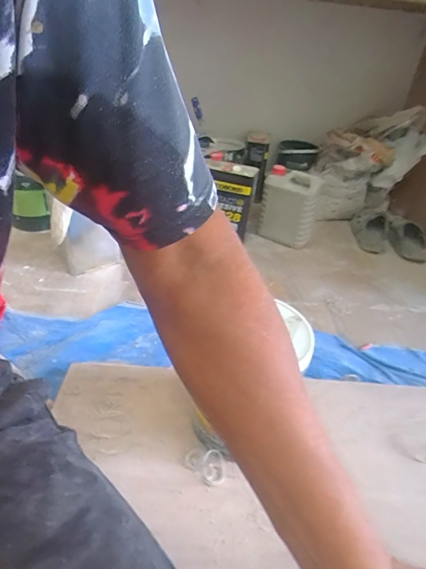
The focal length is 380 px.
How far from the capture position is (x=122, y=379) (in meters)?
0.72

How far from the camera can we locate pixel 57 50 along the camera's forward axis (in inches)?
6.48

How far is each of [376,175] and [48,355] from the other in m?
1.21

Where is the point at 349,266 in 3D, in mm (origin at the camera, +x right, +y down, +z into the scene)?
(440, -57, 1224)

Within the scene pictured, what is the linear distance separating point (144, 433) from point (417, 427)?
48.2cm

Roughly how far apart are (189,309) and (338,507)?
0.15m

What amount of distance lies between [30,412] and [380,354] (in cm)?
75.6

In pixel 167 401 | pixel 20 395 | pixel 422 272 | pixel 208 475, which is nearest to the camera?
pixel 20 395

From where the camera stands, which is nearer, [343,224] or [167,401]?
[167,401]

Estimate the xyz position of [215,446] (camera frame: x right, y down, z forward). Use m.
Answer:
(0.005, 0.258, 0.607)

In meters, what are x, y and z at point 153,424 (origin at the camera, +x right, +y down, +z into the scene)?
(-0.100, 0.237, 0.644)

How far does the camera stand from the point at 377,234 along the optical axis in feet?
4.53

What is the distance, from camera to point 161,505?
54.6 cm

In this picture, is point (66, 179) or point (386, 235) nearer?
point (66, 179)

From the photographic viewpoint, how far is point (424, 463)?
641mm

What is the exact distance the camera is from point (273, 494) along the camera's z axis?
237 mm

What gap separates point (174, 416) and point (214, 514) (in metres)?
0.17

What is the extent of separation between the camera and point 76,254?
1056 millimetres

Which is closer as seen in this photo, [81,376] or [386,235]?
[81,376]

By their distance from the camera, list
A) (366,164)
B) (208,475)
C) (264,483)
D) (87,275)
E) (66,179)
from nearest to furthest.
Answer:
1. (66,179)
2. (264,483)
3. (208,475)
4. (87,275)
5. (366,164)

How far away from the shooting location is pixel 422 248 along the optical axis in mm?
1259

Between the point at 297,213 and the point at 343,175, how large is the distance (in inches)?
11.21

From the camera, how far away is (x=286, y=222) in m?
1.23
